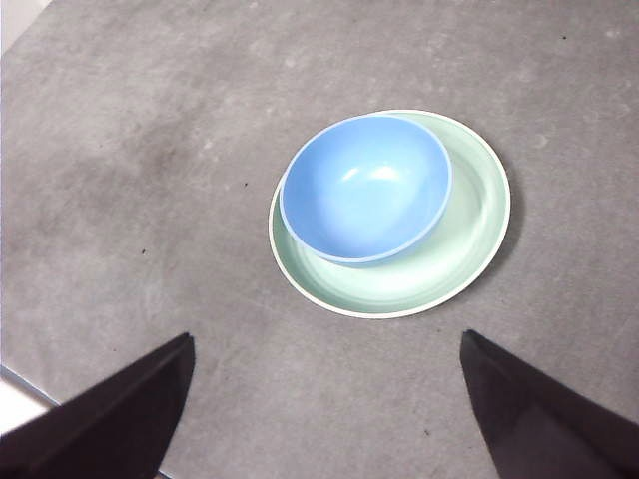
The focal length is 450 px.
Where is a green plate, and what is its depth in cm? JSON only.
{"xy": [409, 284], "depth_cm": 35.8}
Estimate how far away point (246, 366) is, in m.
0.367
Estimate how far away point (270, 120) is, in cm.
49.4
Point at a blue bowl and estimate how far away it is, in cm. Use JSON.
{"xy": [364, 192], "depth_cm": 41.3}
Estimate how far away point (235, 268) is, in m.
0.415
